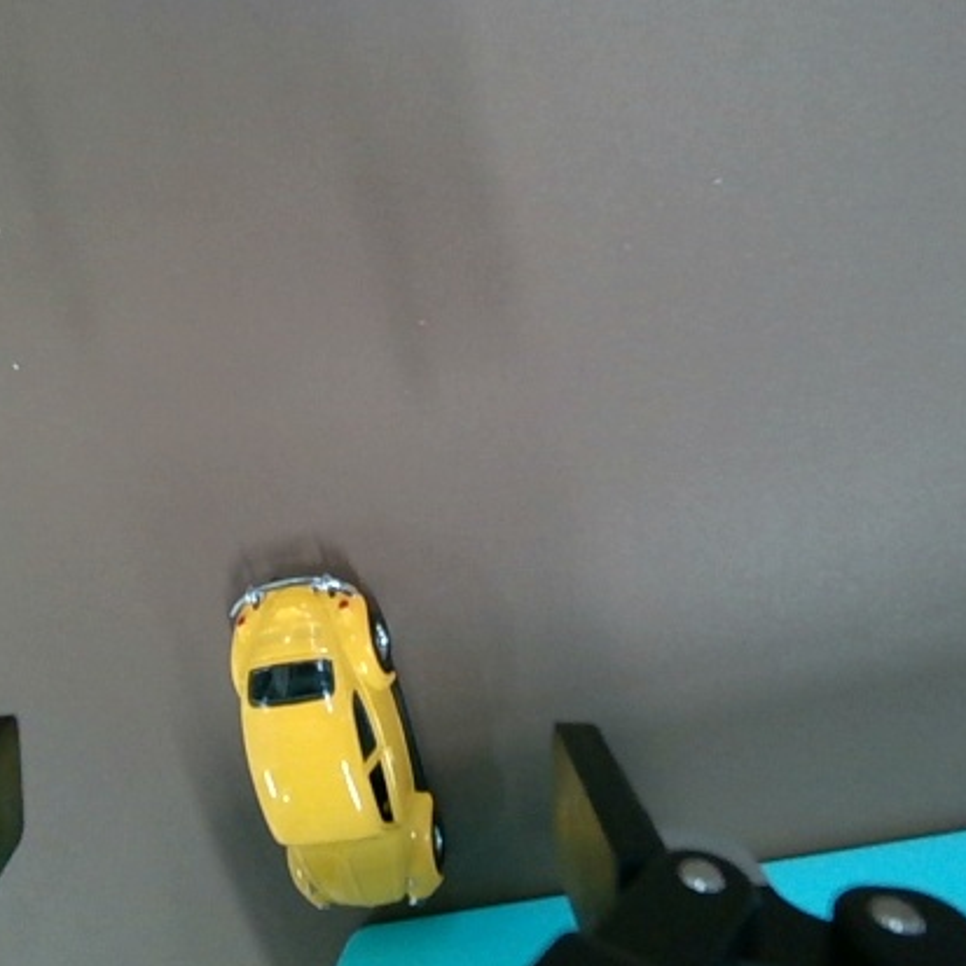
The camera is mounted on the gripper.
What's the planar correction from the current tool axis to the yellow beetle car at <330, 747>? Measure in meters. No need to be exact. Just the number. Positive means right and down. (+0.01, +0.04)
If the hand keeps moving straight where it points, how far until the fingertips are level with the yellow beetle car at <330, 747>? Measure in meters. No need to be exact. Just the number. 0.08
